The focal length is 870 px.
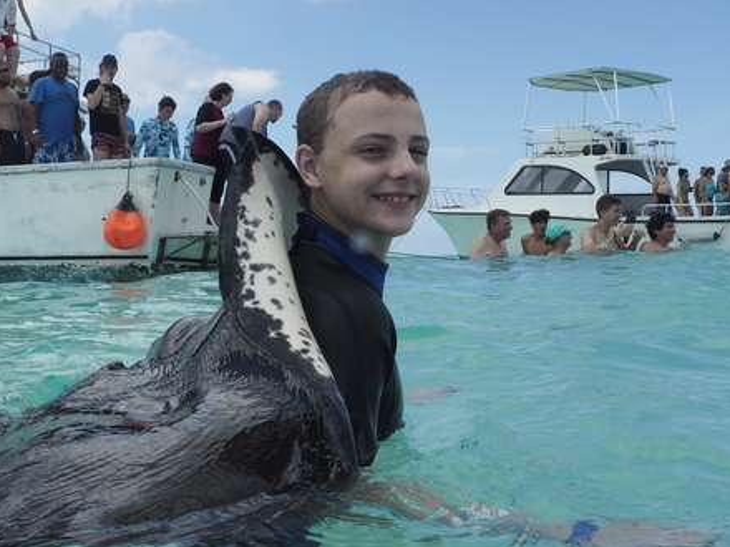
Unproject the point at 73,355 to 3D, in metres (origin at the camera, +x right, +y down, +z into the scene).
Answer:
(-1.91, 0.54, 5.65)

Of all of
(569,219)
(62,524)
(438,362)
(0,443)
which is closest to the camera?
(62,524)

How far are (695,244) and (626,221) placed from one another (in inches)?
142

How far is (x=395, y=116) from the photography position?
101 inches

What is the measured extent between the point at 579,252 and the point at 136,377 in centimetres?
1404

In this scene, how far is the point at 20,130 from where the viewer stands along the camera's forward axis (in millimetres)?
11761

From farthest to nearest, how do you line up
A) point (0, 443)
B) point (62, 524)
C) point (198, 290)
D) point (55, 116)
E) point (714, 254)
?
point (714, 254) > point (55, 116) > point (198, 290) > point (0, 443) > point (62, 524)

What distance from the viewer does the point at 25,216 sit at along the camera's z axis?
11384 mm

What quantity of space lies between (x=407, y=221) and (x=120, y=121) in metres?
10.1

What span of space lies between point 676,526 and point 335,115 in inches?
61.4

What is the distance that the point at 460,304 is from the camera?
29.3 ft

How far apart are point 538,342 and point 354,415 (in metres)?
4.19

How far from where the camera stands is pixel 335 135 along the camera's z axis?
2587 millimetres

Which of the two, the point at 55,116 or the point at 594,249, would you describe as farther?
the point at 594,249

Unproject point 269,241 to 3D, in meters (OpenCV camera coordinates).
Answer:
(-0.27, -0.09, 2.48)

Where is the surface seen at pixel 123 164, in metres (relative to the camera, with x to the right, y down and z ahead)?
(-3.09, -1.39, 11.08)

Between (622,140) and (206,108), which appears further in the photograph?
(622,140)

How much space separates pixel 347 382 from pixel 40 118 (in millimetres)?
10079

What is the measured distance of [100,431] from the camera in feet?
7.07

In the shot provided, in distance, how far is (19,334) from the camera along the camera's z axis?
6.57 meters

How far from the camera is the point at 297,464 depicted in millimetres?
2217

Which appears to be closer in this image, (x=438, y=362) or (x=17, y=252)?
(x=438, y=362)

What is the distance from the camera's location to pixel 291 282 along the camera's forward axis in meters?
2.46
